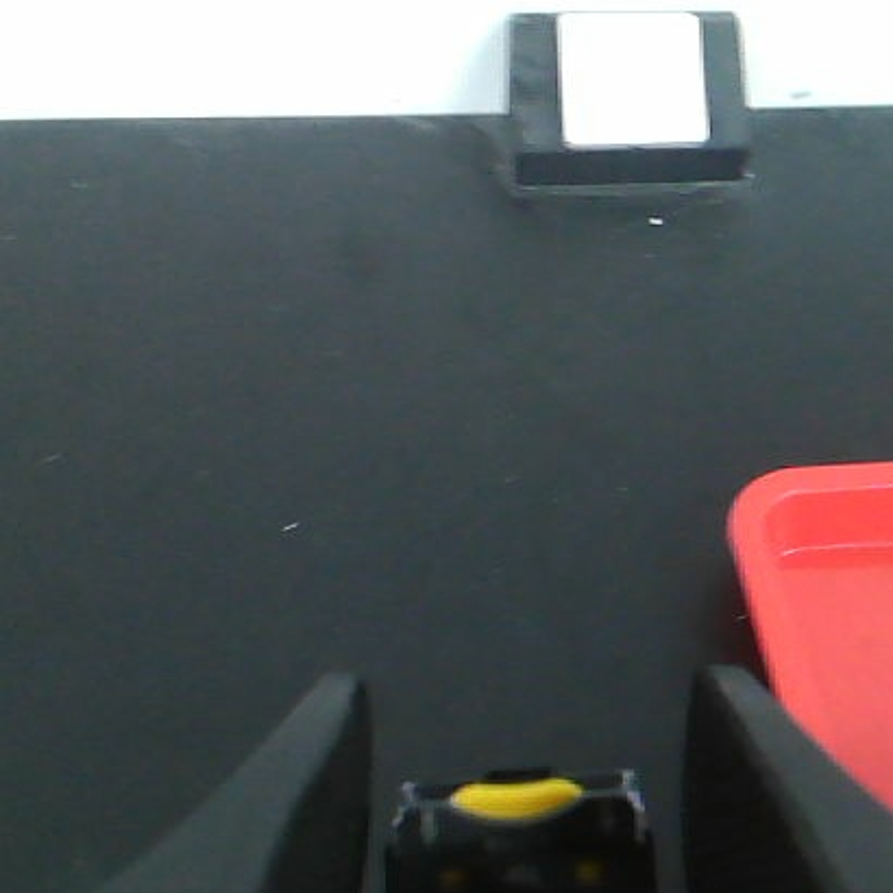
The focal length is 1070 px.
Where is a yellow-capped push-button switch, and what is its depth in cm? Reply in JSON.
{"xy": [493, 800], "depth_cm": 10.9}
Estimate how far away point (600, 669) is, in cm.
43.6
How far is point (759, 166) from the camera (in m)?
0.695
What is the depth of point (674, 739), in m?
0.416
